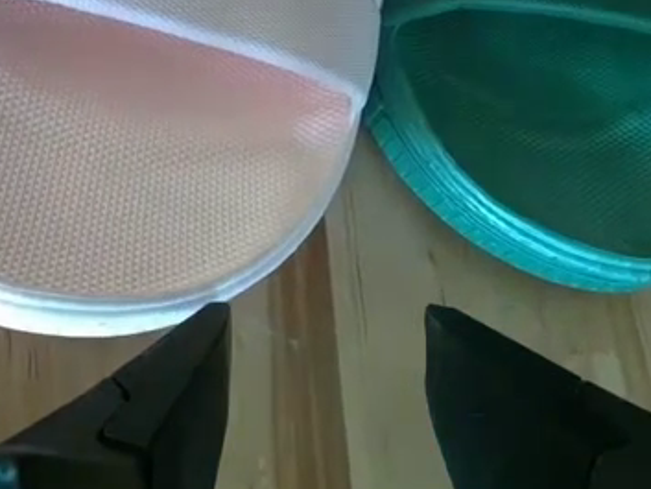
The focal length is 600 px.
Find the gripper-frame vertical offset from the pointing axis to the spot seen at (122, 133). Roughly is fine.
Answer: up 0.03 m
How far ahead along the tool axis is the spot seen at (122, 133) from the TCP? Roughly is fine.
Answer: 0.03 m
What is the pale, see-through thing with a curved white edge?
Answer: It looks like a rounded mesh pouch or cover with a white rim, though its exact use isn't clear.
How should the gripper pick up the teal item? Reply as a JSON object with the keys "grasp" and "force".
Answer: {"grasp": "pinch the raised rim at its edge", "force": "gentle, since the mesh looks thin and flexible"}
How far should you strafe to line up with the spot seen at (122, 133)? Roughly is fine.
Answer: left 0.04 m
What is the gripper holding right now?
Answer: Nothing, its jaws are open and empty.
